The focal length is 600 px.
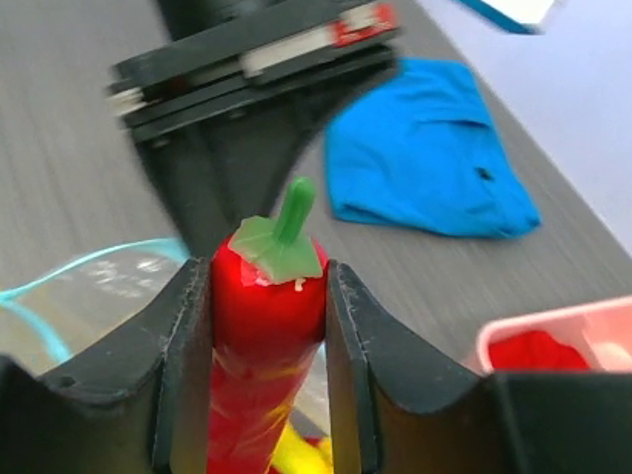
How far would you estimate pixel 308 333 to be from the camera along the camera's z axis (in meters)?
0.140

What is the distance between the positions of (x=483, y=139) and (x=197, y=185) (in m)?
0.503

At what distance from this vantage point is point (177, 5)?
0.638 feet

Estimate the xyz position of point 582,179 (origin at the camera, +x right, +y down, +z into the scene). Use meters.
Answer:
(0.300, -0.066, 0.691)

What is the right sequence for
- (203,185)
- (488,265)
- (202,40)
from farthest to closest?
(488,265)
(203,185)
(202,40)

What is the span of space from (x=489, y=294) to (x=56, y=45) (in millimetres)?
479

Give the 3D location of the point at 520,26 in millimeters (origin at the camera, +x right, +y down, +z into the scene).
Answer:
(67, -69, 196)

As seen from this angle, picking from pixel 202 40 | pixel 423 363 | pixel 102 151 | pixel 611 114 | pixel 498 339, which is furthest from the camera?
pixel 611 114

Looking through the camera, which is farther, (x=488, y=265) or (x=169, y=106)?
(x=488, y=265)

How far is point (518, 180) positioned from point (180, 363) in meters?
0.614

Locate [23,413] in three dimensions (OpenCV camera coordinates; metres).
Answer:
(-0.020, 0.012, 0.041)

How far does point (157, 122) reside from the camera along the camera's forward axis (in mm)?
203

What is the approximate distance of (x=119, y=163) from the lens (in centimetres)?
51.4

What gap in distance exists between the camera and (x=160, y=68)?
18.6 centimetres

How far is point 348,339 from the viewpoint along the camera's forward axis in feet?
0.323

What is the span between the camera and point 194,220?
0.231 meters

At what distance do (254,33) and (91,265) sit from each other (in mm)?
321

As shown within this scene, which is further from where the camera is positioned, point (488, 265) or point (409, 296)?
point (488, 265)

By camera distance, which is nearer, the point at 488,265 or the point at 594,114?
the point at 488,265

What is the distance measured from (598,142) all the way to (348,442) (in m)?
0.656

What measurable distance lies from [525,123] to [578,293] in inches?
9.22

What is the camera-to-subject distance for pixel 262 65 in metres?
0.190

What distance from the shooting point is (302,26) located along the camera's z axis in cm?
18.4
